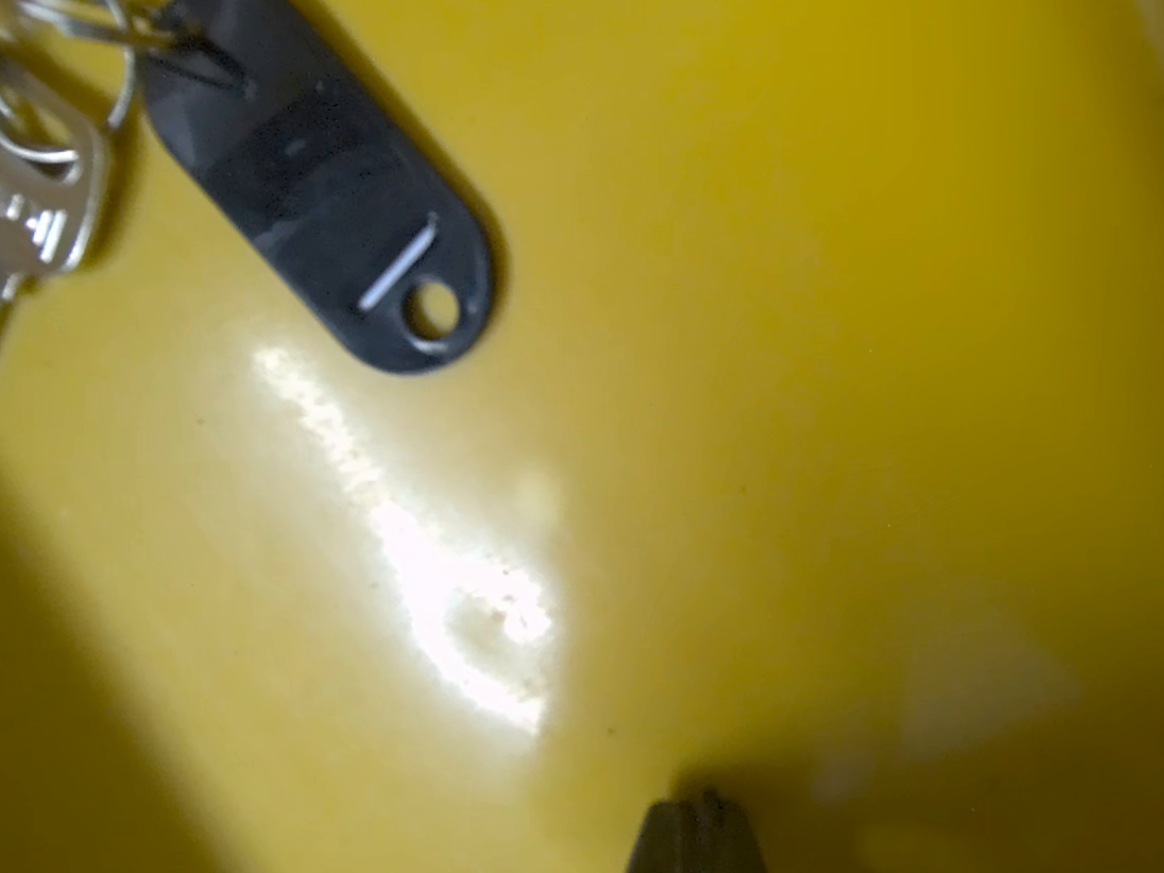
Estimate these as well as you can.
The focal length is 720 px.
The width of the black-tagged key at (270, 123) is 22 millimetres.
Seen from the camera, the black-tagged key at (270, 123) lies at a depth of 84 millimetres.
